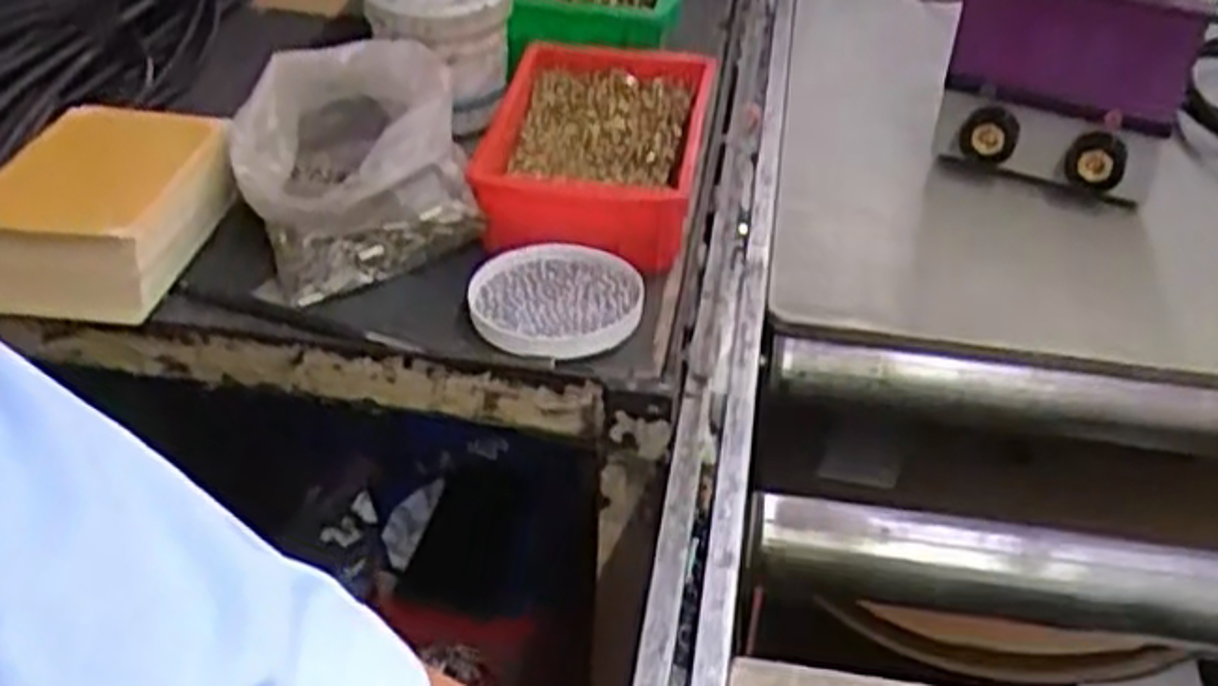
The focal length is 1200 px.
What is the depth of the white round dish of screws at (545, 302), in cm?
70.1
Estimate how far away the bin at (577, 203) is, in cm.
78.6
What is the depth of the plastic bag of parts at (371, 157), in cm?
73.0
